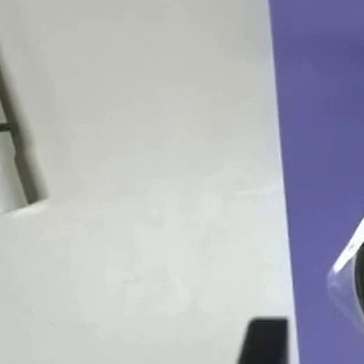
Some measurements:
### What is the true 3D distance from point (89,0) to point (293,131)? Answer in a sentence.
It's about 10.6 cm.

### how far is it point (105,68) to point (207,167)
Tell me briefly.
Around 6.2 cm.

### Quick one: depth of point (94,342)? Answer in a sentence.
I'd say 42.0 cm.

### Straight-line distance, point (71,296) to point (94,342)? Answer in a sentence.
It's about 2.4 cm.

